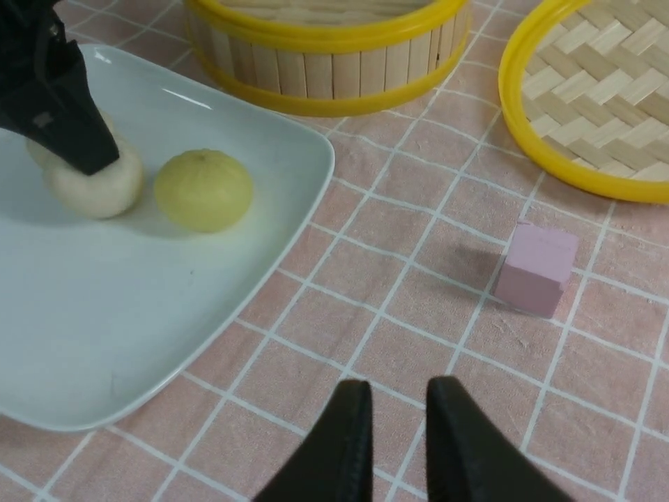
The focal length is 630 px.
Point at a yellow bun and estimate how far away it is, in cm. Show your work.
Pixel: (204, 180)
Opposite edges: (154, 190), (252, 190)
Apparent size = 252 - 154 = 98 px
Physical size ~ 5.5 cm
Depth = focal length * physical size / apparent size = 630 * 5.5 / 98 = 35.4 cm
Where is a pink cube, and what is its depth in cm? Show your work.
Pixel: (535, 272)
Opposite edges: (523, 310), (550, 229)
Apparent size = sqrt((550 - 523)**2 + (310 - 229)**2) = 85 px
Physical size ~ 4.7 cm
Depth = focal length * physical size / apparent size = 630 * 4.7 / 85 = 34.8 cm
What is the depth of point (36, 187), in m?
0.406
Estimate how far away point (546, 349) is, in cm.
34.3
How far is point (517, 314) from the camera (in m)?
0.356
